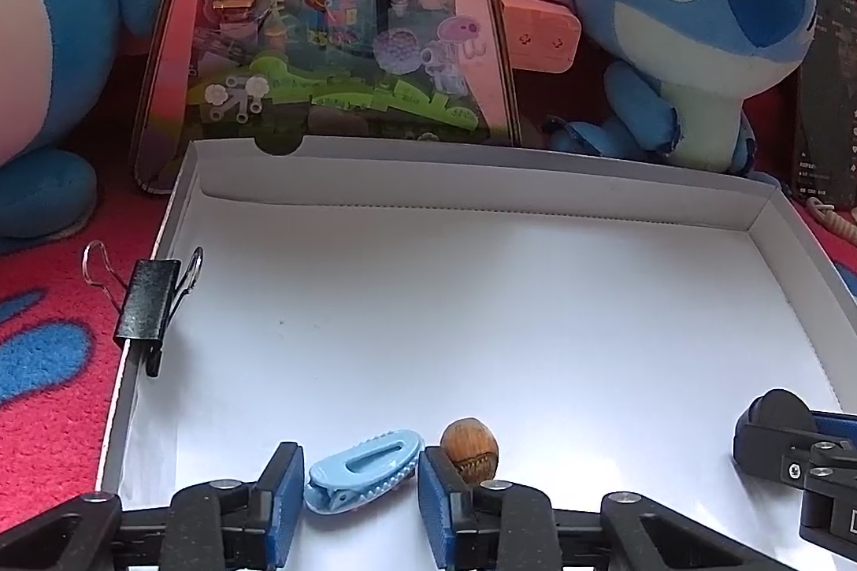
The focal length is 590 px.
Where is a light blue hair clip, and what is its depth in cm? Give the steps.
Position in the image: (360, 480)
Endpoints: (353, 446), (376, 499)
Size in pixels = sqrt((376 - 353)**2 + (499 - 446)**2) = 58 px
Actual size ~ 1.7 cm
Depth = focal length * actual size / size in pixels = 590 * 1.7 / 58 = 17.3 cm
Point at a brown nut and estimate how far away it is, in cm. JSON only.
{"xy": [469, 447], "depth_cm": 16.5}
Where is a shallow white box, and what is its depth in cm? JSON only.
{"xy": [792, 262], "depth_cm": 24.5}
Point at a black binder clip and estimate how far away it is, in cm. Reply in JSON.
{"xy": [149, 305], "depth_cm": 16.8}
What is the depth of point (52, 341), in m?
0.196
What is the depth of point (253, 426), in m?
0.181
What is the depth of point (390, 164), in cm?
24.3
